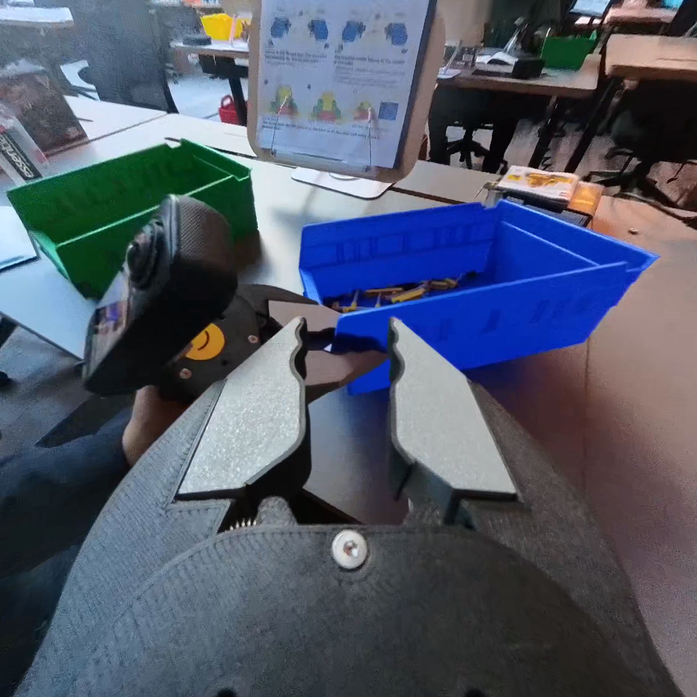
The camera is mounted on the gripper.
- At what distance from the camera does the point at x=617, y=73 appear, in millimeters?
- 1141 mm
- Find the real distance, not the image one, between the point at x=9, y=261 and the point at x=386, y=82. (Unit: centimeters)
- 67.7 cm
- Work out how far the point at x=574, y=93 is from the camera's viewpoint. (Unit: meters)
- 1.224 m
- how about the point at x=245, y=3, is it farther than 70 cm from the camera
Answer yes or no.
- yes
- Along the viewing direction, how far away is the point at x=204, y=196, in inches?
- 16.7 in
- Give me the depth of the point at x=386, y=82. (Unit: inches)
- 18.7 in
